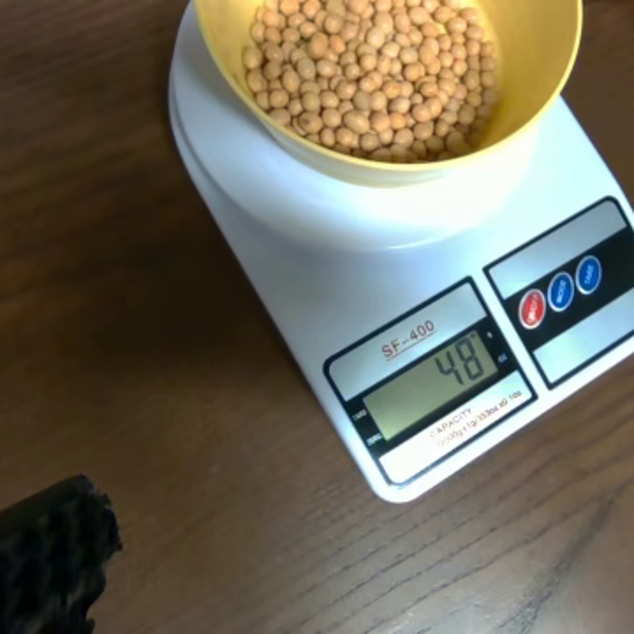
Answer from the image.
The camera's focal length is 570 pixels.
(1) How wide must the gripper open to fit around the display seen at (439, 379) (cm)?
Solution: Somewhere near 1.8 cm.
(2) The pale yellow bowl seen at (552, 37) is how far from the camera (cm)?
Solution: The pale yellow bowl seen at (552, 37) sits about 18.6 cm away.
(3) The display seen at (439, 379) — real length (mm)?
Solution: 50 mm, roughly.
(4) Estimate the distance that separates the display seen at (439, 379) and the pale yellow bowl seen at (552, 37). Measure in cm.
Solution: I'd say 12.5 cm.
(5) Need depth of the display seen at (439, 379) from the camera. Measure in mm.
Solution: 219 mm from the camera.
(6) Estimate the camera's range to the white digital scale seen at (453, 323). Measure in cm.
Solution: 22.1 cm from the camera.
